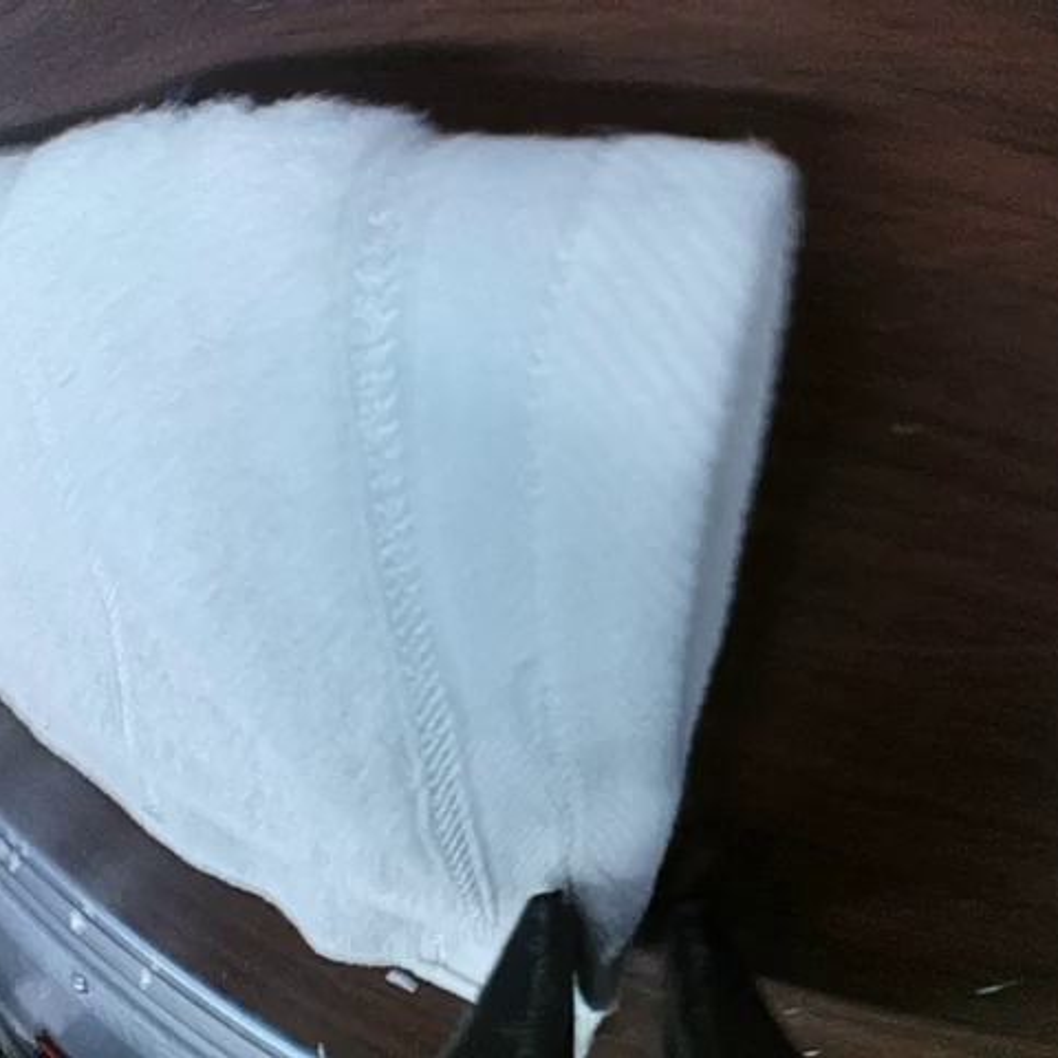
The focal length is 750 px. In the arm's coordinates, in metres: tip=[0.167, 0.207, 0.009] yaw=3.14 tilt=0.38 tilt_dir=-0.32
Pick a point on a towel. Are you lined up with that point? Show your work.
Towel: at (325, 428)
Spot straight below the gripper: (630, 904)
Offset right in the image ~ -0.027 m
Offset up in the image ~ 0.068 m
Image right, in the arm's axes = (cos(yaw), sin(yaw)) = (cos(3.14), sin(3.14)) = (-1.000, 0.002)
Image up, in the arm's axes = (-sin(yaw), cos(yaw)) = (-0.002, -1.000)
Move = offset right * image right + offset up * image up = -0.027 * (-1.000, 0.002) + 0.068 * (-0.002, -1.000) = (0.027, -0.068) m
New position = tip + move = (0.167, 0.207) + (0.027, -0.068) = (0.194, 0.139) m
Distance to move = sqrt(0.027**2 + (-0.068)**2) = 0.073 m
Lined up (within 0.02 m)? 0.073 >= 0.02, so no
